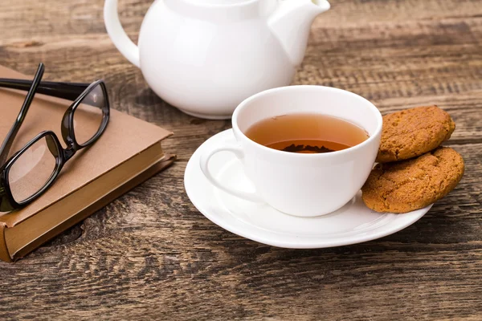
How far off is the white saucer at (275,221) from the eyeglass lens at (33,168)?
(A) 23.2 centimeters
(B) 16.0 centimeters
B
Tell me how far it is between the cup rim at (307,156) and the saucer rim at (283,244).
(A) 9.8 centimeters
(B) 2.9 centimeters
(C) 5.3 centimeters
C
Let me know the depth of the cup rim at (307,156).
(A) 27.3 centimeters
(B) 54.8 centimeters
B
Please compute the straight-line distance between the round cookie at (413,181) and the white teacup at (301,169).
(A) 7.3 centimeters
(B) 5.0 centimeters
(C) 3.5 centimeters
A
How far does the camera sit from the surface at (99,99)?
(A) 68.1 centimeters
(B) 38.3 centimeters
A
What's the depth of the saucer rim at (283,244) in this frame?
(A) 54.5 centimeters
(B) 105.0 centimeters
A
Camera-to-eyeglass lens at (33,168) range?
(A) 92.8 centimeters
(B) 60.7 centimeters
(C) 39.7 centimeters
B
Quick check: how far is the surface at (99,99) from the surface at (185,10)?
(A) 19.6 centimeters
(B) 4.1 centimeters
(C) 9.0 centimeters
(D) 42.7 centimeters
C
